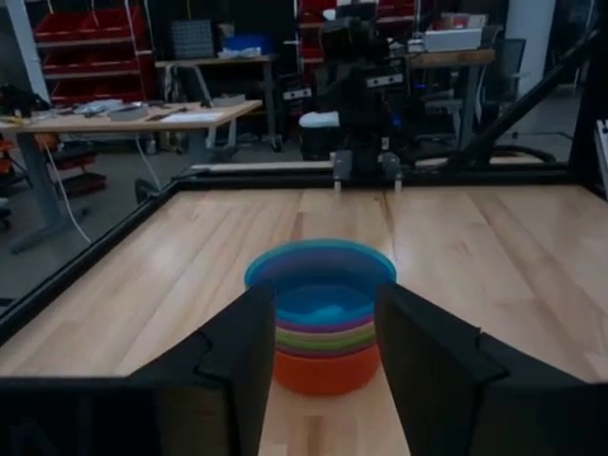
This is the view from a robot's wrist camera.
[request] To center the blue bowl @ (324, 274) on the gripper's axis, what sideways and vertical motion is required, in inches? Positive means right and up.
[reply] 0.6, -4.3
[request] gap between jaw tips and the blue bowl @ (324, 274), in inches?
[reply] 10.6
